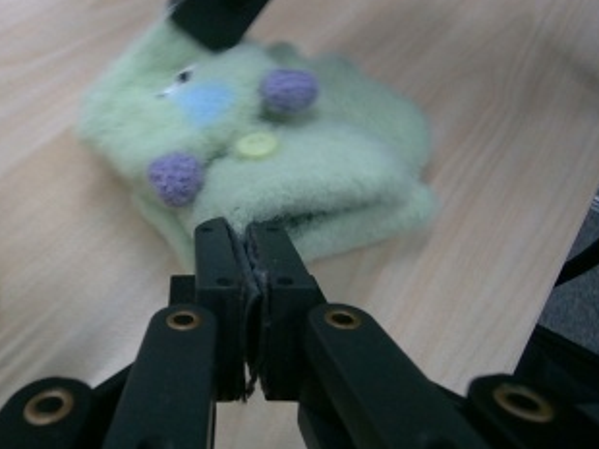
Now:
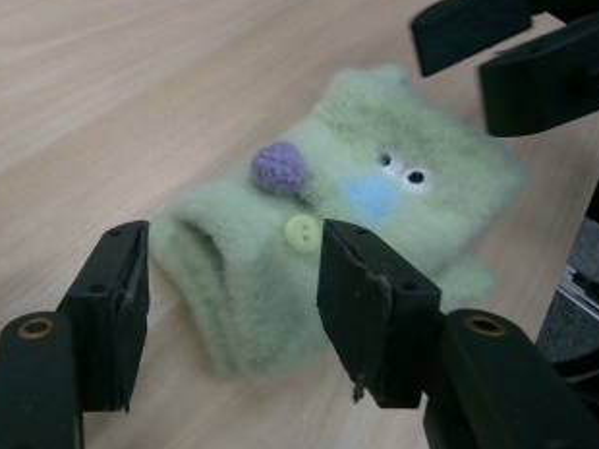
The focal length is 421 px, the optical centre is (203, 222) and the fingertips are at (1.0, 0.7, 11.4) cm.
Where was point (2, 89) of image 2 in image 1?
[14, 98]
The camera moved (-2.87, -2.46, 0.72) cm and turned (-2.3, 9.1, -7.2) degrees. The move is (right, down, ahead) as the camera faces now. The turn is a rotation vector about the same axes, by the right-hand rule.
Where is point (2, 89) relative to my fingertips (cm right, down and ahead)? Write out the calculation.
Same point in image 1: (14, 98)
Lens distortion: small
Corrected for the turn = (14, 98) rotated by (2.3, -9.1, 7.2) degrees = (-56, 38)
Disparity in x = -56 - 2 = -58 px
Pixels from centre = -56 - 203 = -259 px
Depth = (focal length × move right - pixels from centre × move ahead) / disparity = (421 × (-2.87) - (-259) × 0.72) / (-58) = (-1208.27 - (-186.48)) / (-58) = -1021.79 / (-58) = 17.6 cm
Right of the camera = (x - centre x) × depth / focal length = (2 - 203) × 17.6 / 421 = -8.4 cm
Down from the camera = (y - centre y) × depth / focal length = (89 - 222) × 17.6 / 421 = -5.6 cm
Offset = (right, down, depth) - fingertips = (-8.4, -5.6, 17.6) - (1.0, 0.7, 11.4) = (-9.4, -6.3, 6.2) cm
Between the fingers? no
